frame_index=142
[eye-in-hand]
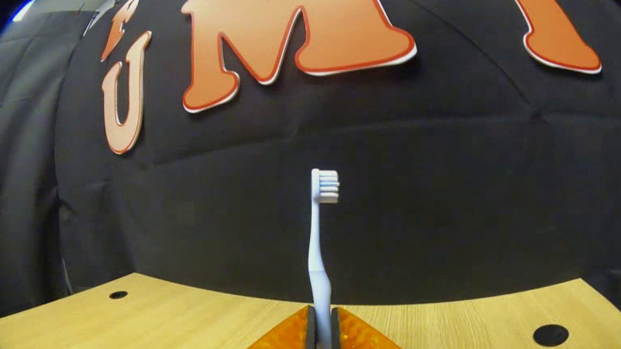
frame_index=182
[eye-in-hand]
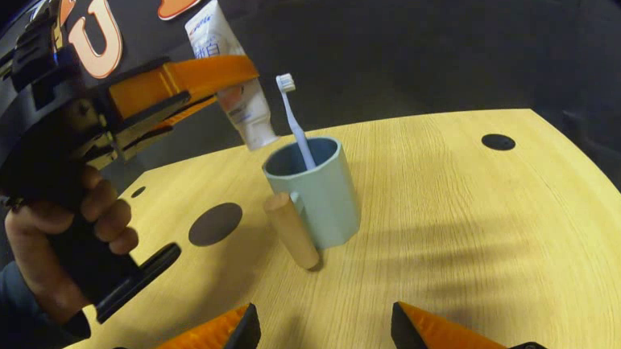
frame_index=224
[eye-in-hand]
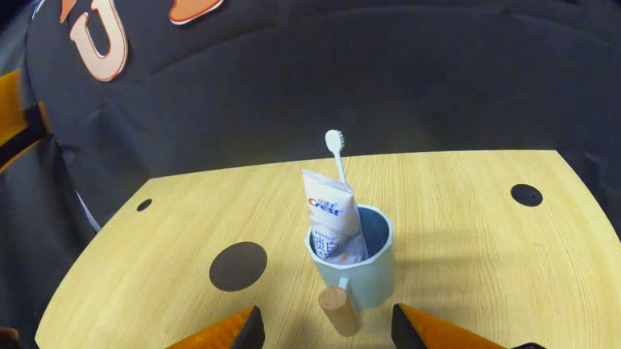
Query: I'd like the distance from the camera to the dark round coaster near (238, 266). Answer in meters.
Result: ~0.328 m.
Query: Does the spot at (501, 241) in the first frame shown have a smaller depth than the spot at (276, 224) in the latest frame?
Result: Yes.
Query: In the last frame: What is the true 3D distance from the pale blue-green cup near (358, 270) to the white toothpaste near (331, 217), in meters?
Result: ~0.056 m.
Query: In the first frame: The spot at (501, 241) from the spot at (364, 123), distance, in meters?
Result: ~0.242 m.
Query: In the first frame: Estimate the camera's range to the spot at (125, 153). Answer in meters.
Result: ~0.487 m.
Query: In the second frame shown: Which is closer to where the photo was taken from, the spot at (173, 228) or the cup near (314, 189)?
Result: The cup near (314, 189).
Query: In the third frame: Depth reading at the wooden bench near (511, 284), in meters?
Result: ~0.189 m.
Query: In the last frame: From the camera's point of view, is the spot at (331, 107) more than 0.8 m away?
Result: No.
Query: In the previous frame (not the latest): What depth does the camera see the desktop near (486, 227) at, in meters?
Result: ~0.200 m.
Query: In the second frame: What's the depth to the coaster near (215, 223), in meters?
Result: ~0.353 m.
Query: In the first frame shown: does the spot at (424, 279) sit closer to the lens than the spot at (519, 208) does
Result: No.
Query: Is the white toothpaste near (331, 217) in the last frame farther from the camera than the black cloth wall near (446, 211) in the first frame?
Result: No.
